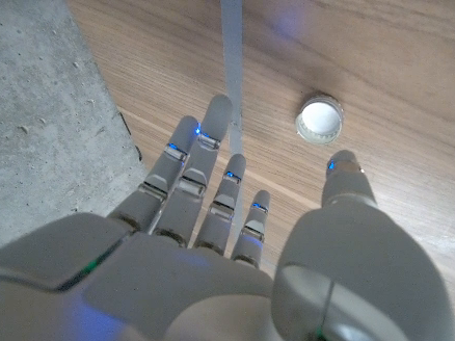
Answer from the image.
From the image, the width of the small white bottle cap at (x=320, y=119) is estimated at 3.6 cm.
